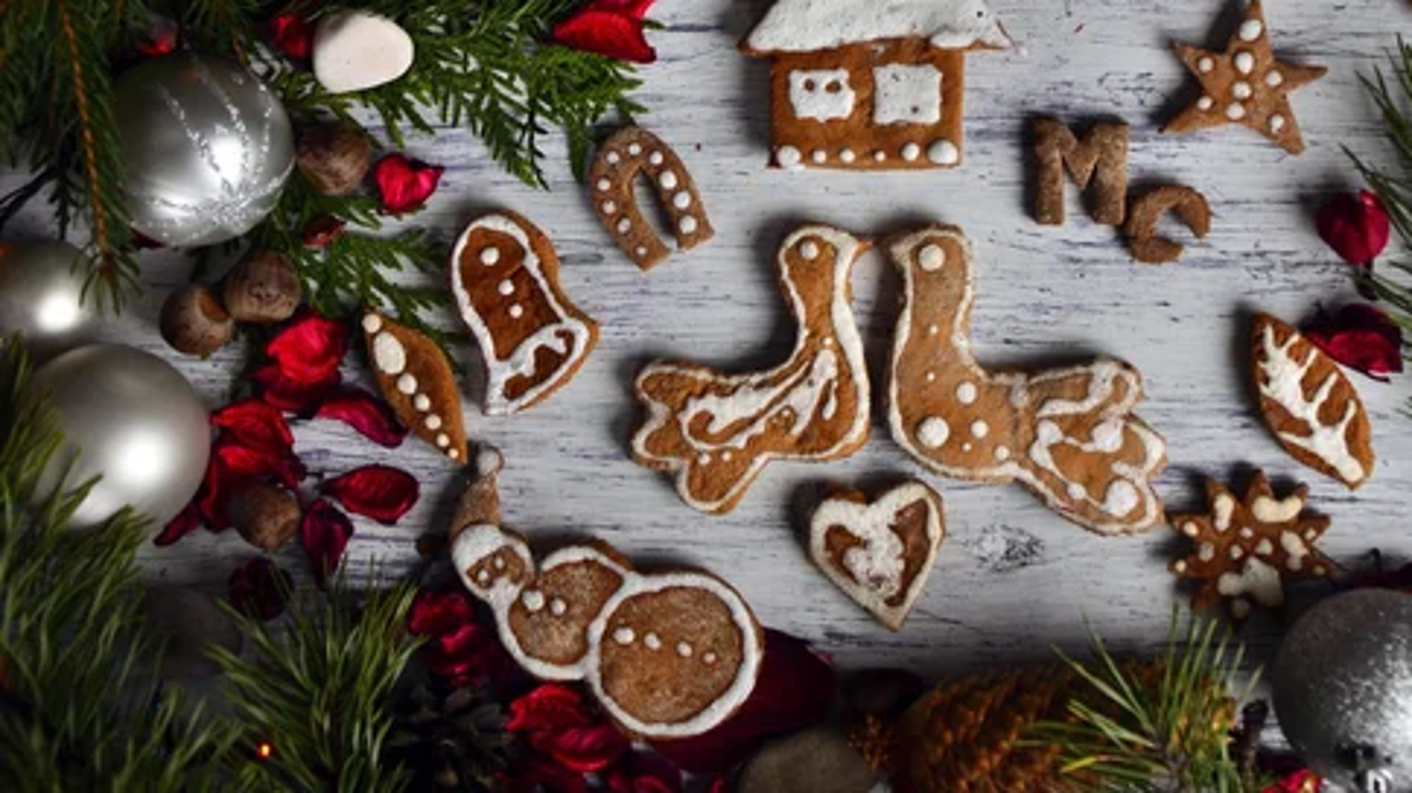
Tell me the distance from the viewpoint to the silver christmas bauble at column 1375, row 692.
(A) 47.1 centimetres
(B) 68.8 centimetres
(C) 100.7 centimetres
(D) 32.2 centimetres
B
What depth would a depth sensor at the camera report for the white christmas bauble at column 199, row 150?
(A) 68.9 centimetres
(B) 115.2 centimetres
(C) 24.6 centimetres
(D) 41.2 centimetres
A
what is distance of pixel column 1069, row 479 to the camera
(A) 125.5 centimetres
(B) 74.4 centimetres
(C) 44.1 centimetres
B
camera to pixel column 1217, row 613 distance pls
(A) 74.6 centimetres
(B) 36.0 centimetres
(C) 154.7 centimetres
A
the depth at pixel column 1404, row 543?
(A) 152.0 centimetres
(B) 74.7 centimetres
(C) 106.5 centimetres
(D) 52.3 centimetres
B
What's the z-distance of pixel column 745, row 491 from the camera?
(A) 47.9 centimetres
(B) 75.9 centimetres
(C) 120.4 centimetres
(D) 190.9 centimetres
B
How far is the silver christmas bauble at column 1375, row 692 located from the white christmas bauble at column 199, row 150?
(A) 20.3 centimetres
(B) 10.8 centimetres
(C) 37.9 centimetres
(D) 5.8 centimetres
C
